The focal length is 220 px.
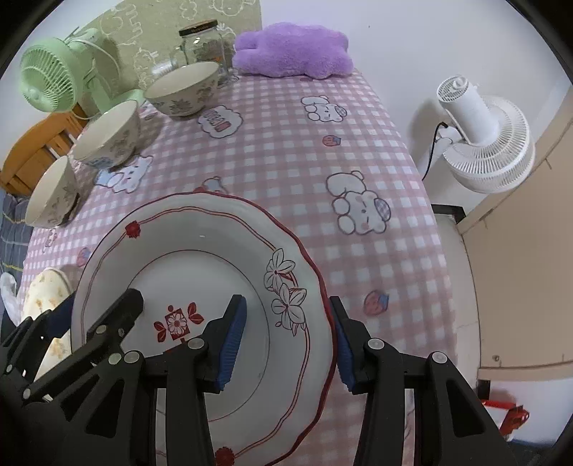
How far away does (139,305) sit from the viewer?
119 millimetres

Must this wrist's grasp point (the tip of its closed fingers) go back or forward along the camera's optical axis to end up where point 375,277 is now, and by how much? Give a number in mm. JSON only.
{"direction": "forward", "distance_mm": 58}

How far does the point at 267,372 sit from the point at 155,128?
1.259 feet

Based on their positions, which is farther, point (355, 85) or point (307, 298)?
point (355, 85)

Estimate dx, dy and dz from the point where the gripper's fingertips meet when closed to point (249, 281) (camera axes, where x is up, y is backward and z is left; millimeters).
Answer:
(15, -1, 22)

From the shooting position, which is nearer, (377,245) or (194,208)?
(194,208)

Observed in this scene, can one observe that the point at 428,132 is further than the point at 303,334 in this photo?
Yes

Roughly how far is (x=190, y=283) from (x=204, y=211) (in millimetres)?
48

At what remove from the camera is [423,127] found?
0.517 metres

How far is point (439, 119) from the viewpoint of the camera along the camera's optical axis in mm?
470

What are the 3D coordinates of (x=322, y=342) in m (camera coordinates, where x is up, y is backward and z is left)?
(-0.042, -0.089, -0.017)

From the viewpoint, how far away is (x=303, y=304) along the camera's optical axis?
0.101m

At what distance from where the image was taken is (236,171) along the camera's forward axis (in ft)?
0.780

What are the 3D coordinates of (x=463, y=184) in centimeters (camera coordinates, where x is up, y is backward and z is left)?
(15.0, -39.3, -44.0)

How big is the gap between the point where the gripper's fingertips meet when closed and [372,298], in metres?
0.093

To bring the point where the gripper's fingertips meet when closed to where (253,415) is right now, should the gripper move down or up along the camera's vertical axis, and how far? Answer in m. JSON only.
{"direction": "down", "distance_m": 0.056}

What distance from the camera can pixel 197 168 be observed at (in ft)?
0.796

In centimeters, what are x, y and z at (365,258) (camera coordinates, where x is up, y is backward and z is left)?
(-1.2, -19.4, -7.5)

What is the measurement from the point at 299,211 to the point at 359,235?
0.063 meters

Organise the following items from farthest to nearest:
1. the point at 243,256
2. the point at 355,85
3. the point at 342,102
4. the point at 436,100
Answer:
the point at 436,100 > the point at 355,85 > the point at 342,102 > the point at 243,256

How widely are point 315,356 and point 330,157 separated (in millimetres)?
222

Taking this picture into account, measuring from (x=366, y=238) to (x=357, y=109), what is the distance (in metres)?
0.224

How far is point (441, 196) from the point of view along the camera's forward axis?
879mm

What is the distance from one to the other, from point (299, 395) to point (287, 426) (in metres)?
0.017

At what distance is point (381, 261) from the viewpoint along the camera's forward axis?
193mm

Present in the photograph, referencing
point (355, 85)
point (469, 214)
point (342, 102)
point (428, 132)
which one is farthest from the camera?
point (469, 214)

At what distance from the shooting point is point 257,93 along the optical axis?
0.307m
